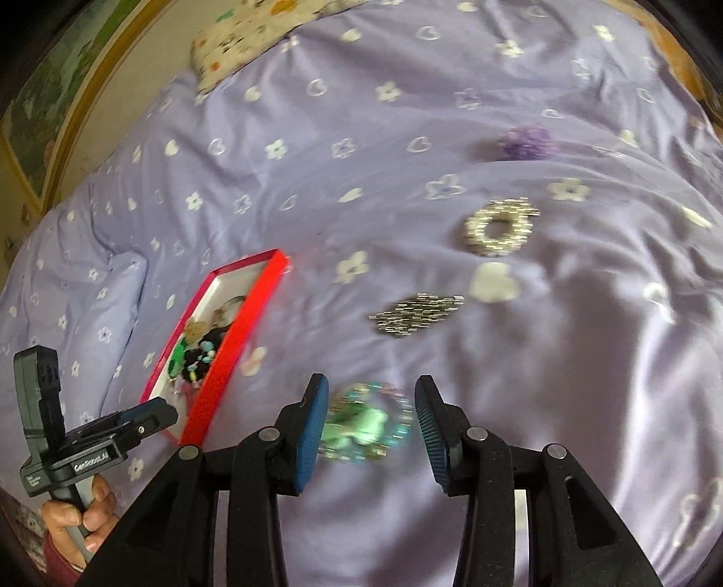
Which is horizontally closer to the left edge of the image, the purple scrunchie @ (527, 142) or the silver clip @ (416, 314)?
the silver clip

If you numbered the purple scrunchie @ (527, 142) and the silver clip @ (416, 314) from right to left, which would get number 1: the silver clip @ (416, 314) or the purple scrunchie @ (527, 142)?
the purple scrunchie

